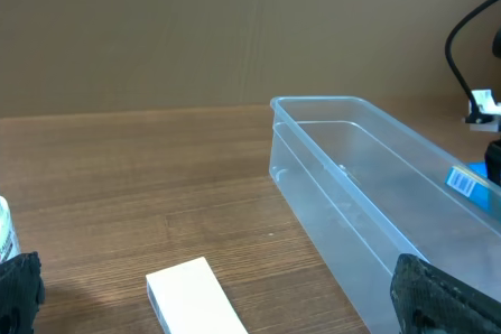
### If the photo were flipped horizontally, which side would the container near (359, 172) be on, right or left?
left

### Pulling the container near (359, 172) to centre it in the picture: is the trailing edge its right or left side?
right

